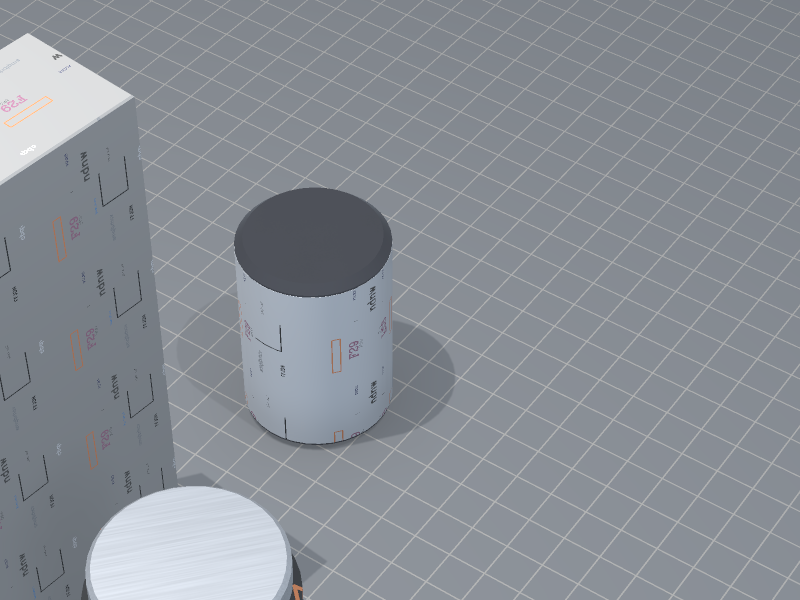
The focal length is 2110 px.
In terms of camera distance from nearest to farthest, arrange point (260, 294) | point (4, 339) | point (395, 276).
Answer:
point (4, 339) < point (260, 294) < point (395, 276)

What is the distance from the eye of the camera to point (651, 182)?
117.6cm

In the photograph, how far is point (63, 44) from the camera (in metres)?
1.26

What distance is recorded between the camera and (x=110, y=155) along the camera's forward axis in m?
0.80

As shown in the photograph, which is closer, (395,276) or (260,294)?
(260,294)

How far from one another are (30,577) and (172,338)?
0.739 feet

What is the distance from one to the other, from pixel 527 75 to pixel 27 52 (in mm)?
489

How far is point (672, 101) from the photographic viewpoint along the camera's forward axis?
1227mm

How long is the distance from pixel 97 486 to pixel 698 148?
1.490 ft

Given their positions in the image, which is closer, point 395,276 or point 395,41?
point 395,276

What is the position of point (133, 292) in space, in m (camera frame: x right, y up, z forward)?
(-0.107, 0.003, 0.850)

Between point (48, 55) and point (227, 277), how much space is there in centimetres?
32.8

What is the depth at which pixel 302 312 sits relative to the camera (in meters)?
0.97

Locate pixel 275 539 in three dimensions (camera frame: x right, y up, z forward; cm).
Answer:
(-4.9, -9.5, 83.5)

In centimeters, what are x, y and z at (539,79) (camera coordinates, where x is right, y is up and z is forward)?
(8.2, 13.0, 124.1)

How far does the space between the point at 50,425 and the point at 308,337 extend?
0.547ft

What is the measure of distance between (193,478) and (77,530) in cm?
12.7

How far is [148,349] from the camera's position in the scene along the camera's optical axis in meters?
0.88

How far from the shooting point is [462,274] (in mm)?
1124

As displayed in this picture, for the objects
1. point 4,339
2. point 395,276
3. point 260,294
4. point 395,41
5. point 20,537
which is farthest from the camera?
point 395,41

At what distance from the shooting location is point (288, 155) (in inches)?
46.94

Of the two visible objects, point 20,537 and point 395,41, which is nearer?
point 20,537

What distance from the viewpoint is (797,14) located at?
4.221 feet
